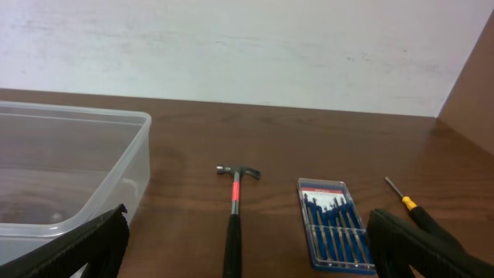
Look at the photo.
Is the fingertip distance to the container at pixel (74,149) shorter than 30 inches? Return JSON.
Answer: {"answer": true}
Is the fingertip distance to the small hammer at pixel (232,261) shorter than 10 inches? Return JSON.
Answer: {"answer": true}
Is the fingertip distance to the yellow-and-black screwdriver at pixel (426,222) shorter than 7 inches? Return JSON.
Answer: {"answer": false}
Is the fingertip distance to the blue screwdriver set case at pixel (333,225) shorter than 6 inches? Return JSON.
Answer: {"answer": false}
